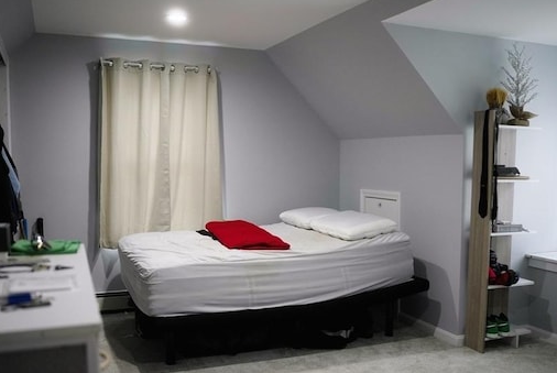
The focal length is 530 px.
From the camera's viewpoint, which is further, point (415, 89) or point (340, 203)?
point (340, 203)

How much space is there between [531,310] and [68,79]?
4.20m

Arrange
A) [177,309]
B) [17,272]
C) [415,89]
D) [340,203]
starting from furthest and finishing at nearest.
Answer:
1. [340,203]
2. [415,89]
3. [177,309]
4. [17,272]

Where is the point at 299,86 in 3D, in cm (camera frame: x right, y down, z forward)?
(21, -96, 513)

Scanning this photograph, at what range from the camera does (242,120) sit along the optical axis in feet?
16.6

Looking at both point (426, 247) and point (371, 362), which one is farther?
point (426, 247)

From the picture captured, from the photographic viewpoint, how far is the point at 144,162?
15.2 feet

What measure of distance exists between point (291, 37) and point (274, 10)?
83 centimetres

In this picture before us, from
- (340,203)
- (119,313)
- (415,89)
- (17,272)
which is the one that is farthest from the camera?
(340,203)

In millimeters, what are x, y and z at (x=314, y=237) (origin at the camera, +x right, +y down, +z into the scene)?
(282, 398, 4139)

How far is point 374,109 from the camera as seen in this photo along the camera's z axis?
440cm

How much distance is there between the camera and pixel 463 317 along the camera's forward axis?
380 cm

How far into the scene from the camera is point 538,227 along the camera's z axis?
4.13 m

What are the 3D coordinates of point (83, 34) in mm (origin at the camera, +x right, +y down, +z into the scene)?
(-1616, -1256, 4474)

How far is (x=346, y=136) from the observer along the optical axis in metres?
5.28

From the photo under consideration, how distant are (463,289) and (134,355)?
93.0 inches

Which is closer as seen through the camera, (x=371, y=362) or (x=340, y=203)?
(x=371, y=362)

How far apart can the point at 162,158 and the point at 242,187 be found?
82cm

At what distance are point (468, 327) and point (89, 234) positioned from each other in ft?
10.3

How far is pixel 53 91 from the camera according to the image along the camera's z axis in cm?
444

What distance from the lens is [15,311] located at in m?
1.38

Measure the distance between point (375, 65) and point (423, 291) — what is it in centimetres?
172

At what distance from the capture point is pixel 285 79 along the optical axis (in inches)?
205
